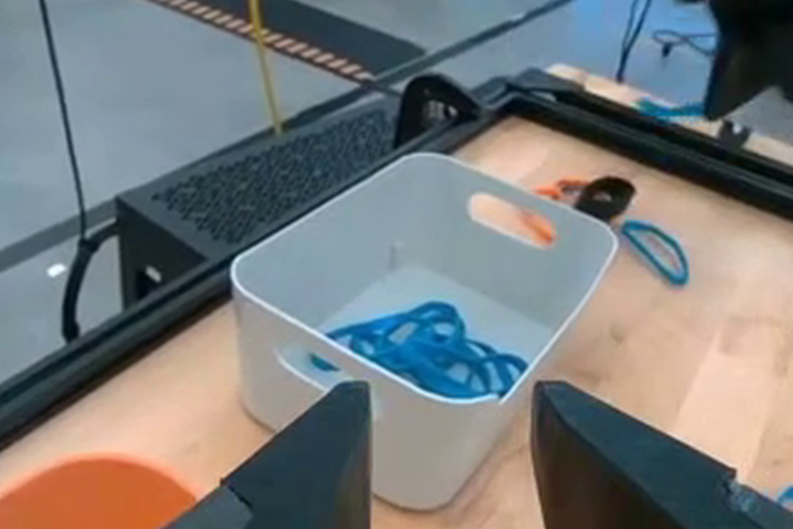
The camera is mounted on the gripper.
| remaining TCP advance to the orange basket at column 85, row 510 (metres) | 0.139 |
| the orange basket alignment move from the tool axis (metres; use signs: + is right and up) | [-0.113, -0.111] |
